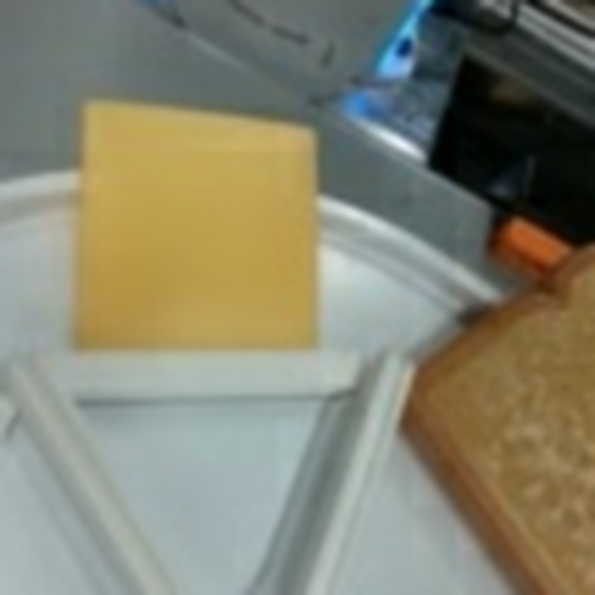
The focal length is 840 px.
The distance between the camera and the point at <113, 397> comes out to 195mm.
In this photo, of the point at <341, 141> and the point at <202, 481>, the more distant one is the point at <341, 141>.
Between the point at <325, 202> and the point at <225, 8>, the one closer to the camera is the point at <325, 202>.
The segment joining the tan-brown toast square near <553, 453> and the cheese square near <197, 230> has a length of 108mm.
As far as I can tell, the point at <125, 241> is 206mm from the camera.
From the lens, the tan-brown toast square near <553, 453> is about 221mm away.
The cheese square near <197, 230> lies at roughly 214mm from the camera.
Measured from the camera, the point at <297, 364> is 213mm away.
